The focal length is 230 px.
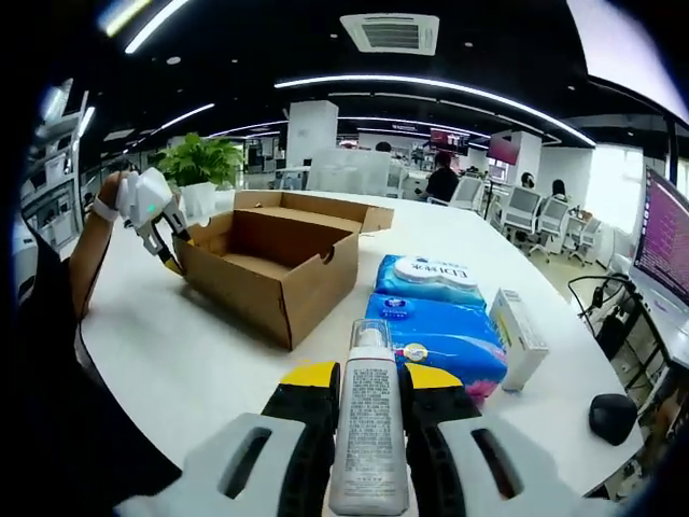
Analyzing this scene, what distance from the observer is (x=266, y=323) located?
0.227 m

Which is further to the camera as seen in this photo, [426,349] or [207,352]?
[207,352]

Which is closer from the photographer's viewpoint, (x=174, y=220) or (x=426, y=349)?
(x=426, y=349)

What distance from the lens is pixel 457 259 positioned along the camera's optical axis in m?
0.486

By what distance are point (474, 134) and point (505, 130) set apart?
101.0 cm

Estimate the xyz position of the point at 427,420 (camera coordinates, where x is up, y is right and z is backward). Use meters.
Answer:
(-0.054, 0.023, -0.062)

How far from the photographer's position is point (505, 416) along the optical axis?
0.151 meters

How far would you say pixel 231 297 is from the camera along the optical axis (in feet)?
0.795

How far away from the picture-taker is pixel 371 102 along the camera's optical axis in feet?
15.546

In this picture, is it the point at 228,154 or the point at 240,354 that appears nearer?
the point at 240,354

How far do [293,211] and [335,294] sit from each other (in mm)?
272

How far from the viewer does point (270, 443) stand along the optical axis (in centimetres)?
4.7

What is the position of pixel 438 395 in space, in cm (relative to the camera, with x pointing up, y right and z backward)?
(-5.2, 3.1, -7.5)

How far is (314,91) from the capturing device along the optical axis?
155.92 inches

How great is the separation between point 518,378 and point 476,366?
0.250 ft

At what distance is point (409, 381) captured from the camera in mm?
90

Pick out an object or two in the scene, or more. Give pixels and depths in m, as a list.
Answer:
- white tube (369, 431): 0.069 m
- white bench (194, 355): 0.192 m
- potted plant (199, 167): 0.606 m
- shoe box (275, 264): 0.401 m
- small white carton (519, 336): 0.178 m

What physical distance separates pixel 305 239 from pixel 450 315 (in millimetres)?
253
